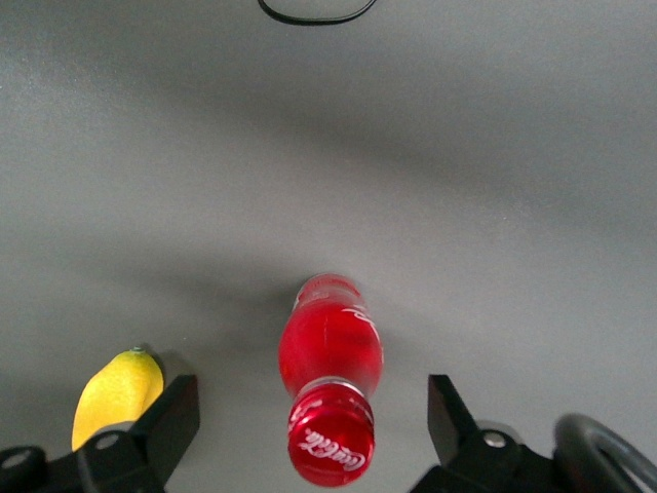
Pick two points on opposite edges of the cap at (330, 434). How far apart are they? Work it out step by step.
Physical size ≈ 2.4 cm
Edges: (288, 434), (373, 434)
Size in pixels = 373 - 288 = 85 px
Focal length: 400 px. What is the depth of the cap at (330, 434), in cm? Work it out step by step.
Distance = focal length × physical size / size in pixels = 400 × 2.4 / 85 = 11.3 cm
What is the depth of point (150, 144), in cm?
27.9
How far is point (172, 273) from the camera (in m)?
0.287
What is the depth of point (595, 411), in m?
0.306
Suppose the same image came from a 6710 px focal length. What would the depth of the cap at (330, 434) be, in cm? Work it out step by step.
Distance = focal length × physical size / size in pixels = 6710 × 2.4 / 85 = 189.5 cm
